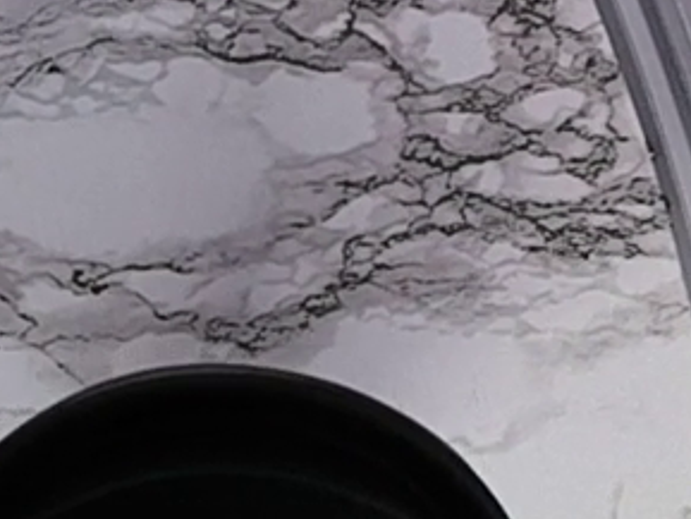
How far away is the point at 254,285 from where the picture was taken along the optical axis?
21.0cm

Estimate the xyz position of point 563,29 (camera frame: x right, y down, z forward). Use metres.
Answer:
(0.065, -0.066, 0.232)

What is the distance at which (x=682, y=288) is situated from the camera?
0.233 metres

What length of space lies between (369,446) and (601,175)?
153mm

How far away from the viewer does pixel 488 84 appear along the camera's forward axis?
0.226 m

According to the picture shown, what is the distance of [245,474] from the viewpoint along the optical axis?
0.316ft

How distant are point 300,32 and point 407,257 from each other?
0.219 ft

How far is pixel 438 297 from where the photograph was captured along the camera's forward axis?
21.9 cm

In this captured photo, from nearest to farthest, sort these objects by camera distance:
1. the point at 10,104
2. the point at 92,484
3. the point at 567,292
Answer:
1. the point at 92,484
2. the point at 10,104
3. the point at 567,292

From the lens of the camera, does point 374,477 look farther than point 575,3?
No

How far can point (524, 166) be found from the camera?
0.226 metres

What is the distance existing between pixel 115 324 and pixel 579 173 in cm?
13.4

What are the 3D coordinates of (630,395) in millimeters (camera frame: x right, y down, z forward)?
(83, 39, 227)

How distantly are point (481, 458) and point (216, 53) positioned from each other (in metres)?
0.129

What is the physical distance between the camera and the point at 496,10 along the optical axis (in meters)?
0.228

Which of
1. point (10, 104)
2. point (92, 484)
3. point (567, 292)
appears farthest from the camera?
point (567, 292)

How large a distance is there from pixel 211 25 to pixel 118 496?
0.494 ft

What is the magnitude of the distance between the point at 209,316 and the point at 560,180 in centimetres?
10.4

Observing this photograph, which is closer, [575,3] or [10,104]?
[10,104]

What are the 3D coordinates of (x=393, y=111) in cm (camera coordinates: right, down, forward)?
(1.3, -4.0, 22.0)

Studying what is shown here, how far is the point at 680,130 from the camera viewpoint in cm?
24.5

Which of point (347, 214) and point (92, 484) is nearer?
point (92, 484)

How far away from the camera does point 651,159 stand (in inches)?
9.32
